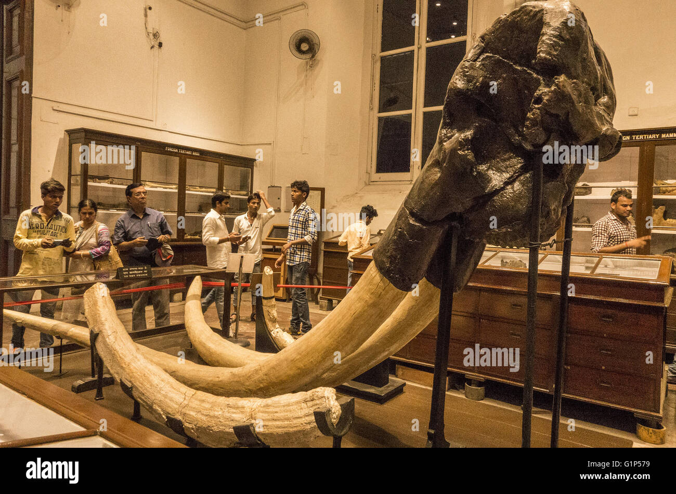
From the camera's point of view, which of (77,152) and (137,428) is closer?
(137,428)

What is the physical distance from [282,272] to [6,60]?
569cm

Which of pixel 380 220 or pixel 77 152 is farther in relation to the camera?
pixel 380 220

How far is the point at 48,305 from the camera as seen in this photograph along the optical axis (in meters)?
3.69

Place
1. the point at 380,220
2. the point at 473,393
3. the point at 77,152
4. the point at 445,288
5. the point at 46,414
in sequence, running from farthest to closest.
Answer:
the point at 380,220 > the point at 77,152 > the point at 473,393 > the point at 46,414 > the point at 445,288

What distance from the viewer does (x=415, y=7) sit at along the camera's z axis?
28.8 ft

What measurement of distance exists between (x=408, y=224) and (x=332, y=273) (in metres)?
6.61

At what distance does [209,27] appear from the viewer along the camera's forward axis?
30.5 ft

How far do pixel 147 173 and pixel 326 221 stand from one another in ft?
11.6

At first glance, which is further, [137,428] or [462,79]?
[137,428]

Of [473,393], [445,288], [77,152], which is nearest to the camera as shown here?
[445,288]

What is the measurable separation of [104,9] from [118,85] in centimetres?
125

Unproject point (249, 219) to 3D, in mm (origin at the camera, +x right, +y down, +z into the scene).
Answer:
(-1204, -367, 5766)

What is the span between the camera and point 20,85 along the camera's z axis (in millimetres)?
6547

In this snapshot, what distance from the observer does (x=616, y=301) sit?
2945 millimetres

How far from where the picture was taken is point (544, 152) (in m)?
0.97

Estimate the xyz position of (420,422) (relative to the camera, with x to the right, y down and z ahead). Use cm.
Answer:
(45, 95, 230)

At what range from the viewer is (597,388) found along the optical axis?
3010mm

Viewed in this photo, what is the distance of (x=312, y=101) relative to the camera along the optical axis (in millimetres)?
9070

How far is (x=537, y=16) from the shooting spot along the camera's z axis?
37.1 inches

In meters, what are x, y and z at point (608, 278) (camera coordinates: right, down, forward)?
(1.91, 0.22, 2.99)

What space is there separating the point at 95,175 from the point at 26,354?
3790 mm

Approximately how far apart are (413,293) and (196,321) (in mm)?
1425
